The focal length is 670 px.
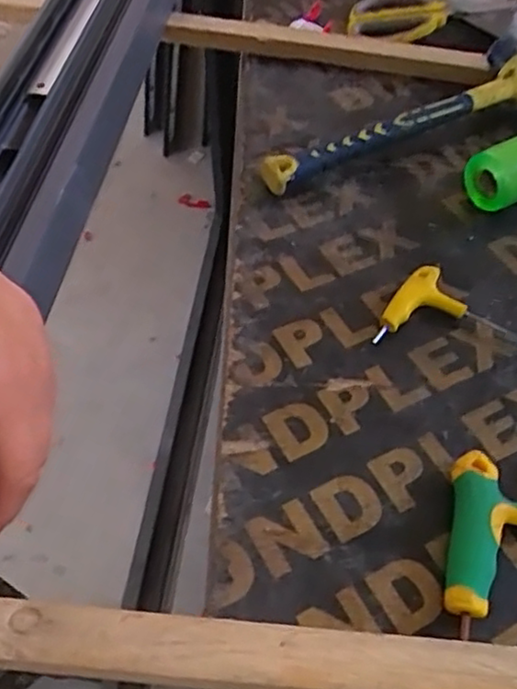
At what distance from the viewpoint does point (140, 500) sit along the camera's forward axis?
49.87 inches

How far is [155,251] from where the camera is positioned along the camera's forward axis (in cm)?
166.7

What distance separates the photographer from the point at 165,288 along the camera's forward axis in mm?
1594

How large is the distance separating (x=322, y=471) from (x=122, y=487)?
3.234 feet

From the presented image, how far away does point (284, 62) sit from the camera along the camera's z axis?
2.135 ft

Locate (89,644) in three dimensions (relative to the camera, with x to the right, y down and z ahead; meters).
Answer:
(-0.073, 0.130, 0.287)

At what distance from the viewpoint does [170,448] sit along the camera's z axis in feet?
3.39

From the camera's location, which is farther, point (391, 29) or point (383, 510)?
point (391, 29)

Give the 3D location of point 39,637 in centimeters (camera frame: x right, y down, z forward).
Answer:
(-9.5, 12.7, 28.9)

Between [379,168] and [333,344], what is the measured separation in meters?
0.19

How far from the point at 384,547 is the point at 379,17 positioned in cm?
54.2

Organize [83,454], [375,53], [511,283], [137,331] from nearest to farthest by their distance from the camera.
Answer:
[511,283], [375,53], [83,454], [137,331]

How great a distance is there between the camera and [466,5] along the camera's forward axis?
70.0cm

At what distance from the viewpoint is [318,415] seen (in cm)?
38.5

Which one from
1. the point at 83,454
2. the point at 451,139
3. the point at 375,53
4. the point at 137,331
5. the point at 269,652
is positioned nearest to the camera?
the point at 269,652

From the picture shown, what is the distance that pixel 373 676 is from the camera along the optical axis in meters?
0.28

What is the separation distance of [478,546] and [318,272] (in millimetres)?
208

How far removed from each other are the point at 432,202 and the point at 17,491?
14.09 inches

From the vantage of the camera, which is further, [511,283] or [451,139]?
[451,139]

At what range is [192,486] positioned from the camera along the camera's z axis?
3.344 feet

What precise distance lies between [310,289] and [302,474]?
0.14 metres

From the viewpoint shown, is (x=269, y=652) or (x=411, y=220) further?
(x=411, y=220)

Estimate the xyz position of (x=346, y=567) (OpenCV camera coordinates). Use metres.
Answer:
(0.044, 0.111, 0.328)
